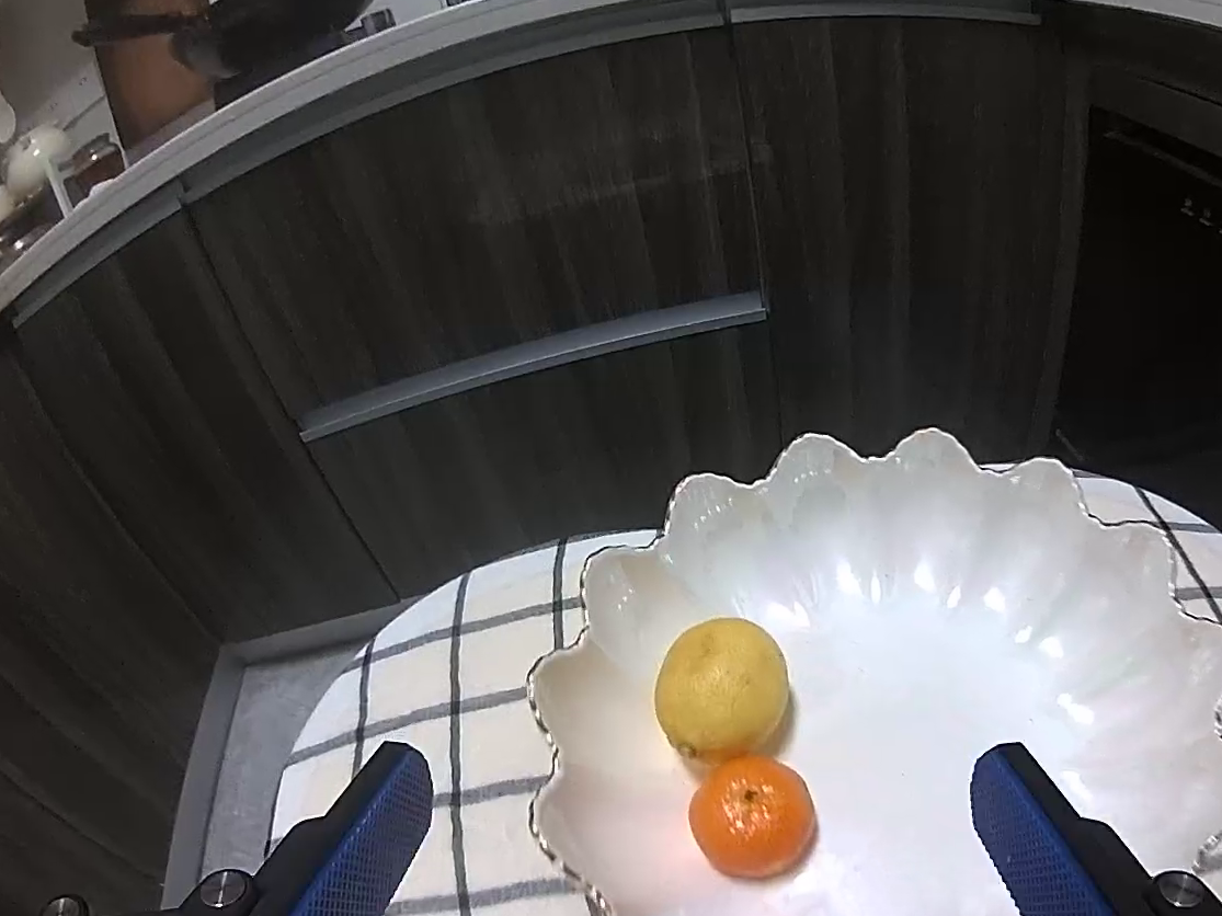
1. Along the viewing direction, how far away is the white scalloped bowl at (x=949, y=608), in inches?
12.7 inches
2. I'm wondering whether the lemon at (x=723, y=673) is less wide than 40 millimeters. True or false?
false
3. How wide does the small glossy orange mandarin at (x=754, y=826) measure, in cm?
4.6 centimeters
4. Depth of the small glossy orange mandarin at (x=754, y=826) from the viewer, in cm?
23.3 centimeters
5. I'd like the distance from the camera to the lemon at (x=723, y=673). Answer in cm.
25.9 centimeters
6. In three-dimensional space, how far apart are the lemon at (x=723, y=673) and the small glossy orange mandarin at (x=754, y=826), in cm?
6.1 centimeters
